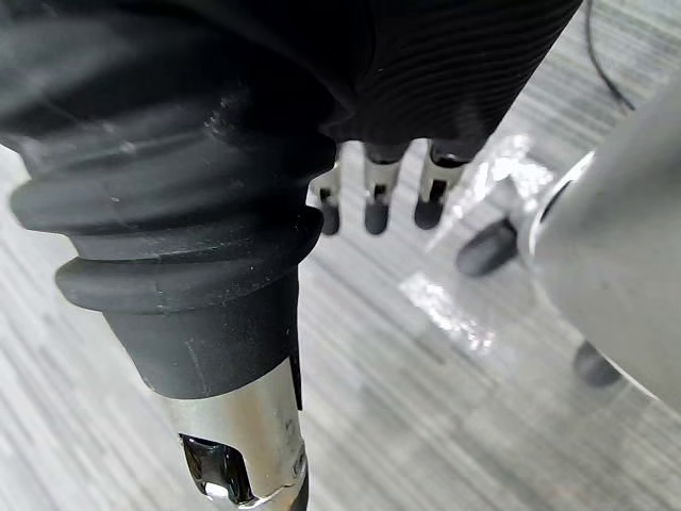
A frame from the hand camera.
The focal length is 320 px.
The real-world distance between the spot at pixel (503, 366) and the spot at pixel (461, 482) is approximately 22.5 cm.
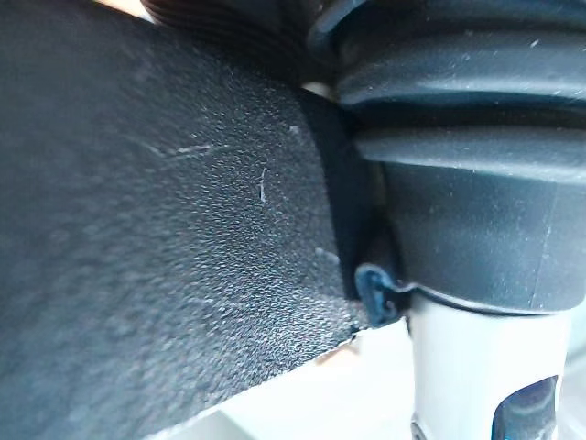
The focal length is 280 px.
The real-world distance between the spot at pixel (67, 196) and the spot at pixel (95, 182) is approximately 0.7 cm.
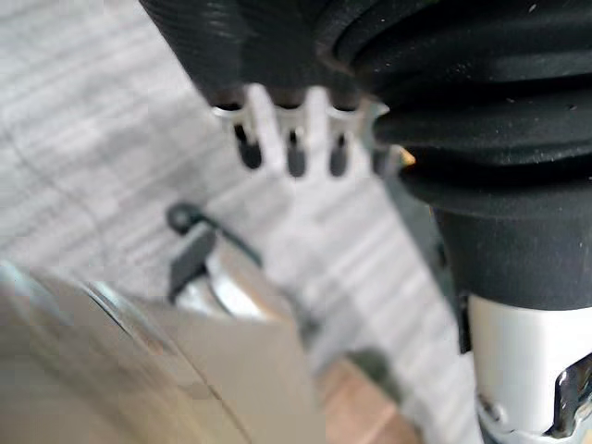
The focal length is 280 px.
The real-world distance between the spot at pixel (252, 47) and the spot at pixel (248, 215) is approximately 47.7 cm.
